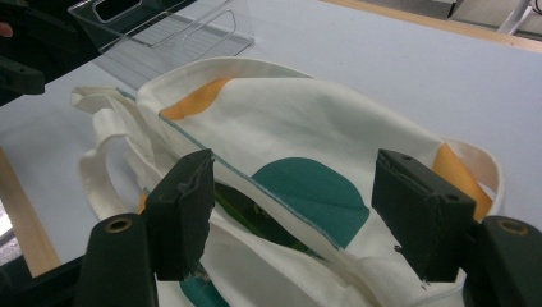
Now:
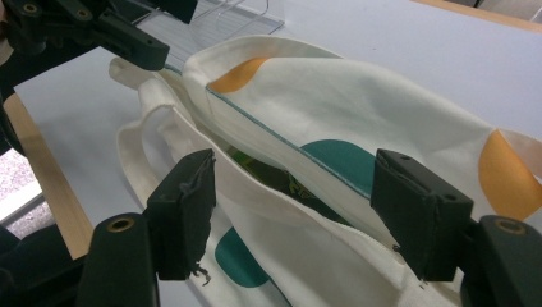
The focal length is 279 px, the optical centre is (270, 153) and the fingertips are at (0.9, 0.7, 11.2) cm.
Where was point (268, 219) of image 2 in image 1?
[228, 245]
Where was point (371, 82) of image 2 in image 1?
[328, 100]
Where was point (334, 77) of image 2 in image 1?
[293, 96]
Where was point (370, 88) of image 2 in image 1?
[327, 106]
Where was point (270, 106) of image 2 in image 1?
[234, 127]
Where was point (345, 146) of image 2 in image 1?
[307, 163]
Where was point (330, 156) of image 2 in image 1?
[292, 174]
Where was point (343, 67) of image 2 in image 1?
[300, 86]
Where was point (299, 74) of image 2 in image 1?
[260, 94]
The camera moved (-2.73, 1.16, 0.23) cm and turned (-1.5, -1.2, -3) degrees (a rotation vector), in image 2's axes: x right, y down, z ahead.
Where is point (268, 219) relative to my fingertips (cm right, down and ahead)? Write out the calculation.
Match in image 1: (228, 245)
Lens distortion: small
Without the rotation = (228, 245) rotated by (1.5, 1.2, 3) degrees = (230, 235)
Disparity in x = 230 - 268 = -38 px
Pixels from centre = 230 - 270 = -40 px
Depth = (focal length · move right - pixels from centre · move ahead) / disparity = (279 · (-2.73) - (-40) · 0.23) / (-38) = (-761.67 - (-9.2)) / (-38) = -752.47 / (-38) = 19.8 cm
Right of the camera = (x - centre x) · depth / focal length = (268 - 270) · 19.8 / 279 = -0.1 cm
Down from the camera = (y - centre y) · depth / focal length = (219 - 153) · 19.8 / 279 = 4.7 cm
From the fingertips = (right, down, depth) - fingertips = (-0.1, 4.7, 19.8) - (0.9, 0.7, 11.2) = (-1.0, 4.0, 8.6) cm
Would the fingertips close on that exact spot? no
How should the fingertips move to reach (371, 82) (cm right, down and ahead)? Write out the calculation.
Match in image 1: (328, 100)
Lens distortion: small
Without the rotation = (328, 100) rotated by (1.5, 1.2, 3) degrees = (337, 95)
Disparity in x = 337 - 371 = -34 px
Pixels from centre = 337 - 270 = 67 px
Depth = (focal length · move right - pixels from centre · move ahead) / disparity = (279 · (-2.73) - 67 · 0.23) / (-34) = (-761.67 - 15.41) / (-34) = -777.08 / (-34) = 22.9 cm
Right of the camera = (x - centre x) · depth / focal length = (371 - 270) · 22.9 / 279 = 8.3 cm
Down from the camera = (y - centre y) · depth / focal length = (82 - 153) · 22.9 / 279 = -5.8 cm
From the fingertips = (right, down, depth) - fingertips = (8.3, -5.8, 22.9) - (0.9, 0.7, 11.2) = (7.4, -6.5, 11.7) cm
Would the fingertips close on that exact spot? no
